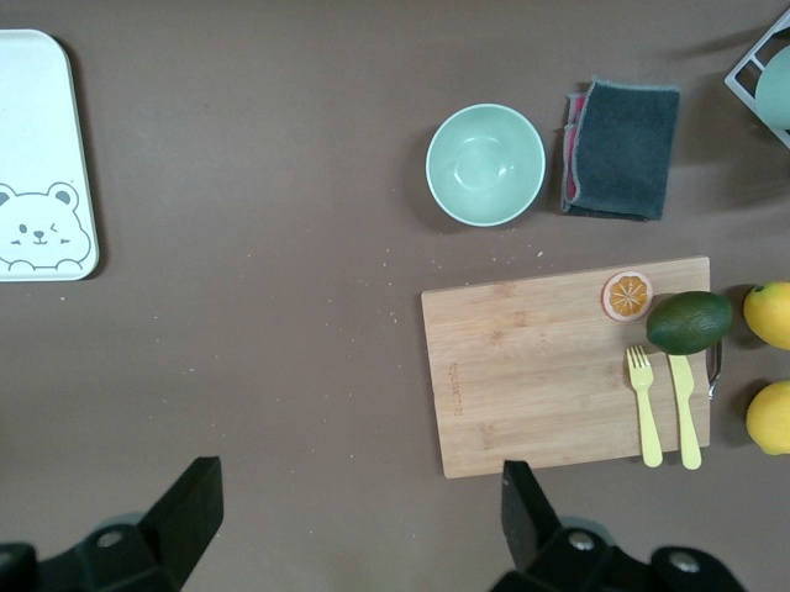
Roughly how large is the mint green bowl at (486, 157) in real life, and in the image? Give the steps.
Physical span: about 11.9 cm
Edge pixels: (442, 208), (529, 121)
Span in the image = sqrt((529 - 442)^2 + (208 - 121)^2) = 123 px
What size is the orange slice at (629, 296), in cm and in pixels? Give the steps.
Physical span: about 5.6 cm
Edge pixels: (602, 296), (652, 296)
Span in the image = 652 - 602 = 50 px
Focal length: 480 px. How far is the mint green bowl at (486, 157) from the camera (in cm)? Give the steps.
Distance = focal length * physical span / span in the image = 480 * 11.9 / 123 = 46.4 cm
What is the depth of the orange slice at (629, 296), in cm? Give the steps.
Distance = focal length * physical span / span in the image = 480 * 5.6 / 50 = 53.8 cm
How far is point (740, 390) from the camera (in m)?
0.577
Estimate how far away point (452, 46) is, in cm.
50.7
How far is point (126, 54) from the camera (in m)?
0.512
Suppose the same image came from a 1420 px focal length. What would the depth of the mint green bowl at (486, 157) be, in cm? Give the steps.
Distance = focal length * physical span / span in the image = 1420 * 11.9 / 123 = 137.4 cm
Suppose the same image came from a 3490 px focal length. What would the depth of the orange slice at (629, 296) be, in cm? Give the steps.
Distance = focal length * physical span / span in the image = 3490 * 5.6 / 50 = 390.9 cm
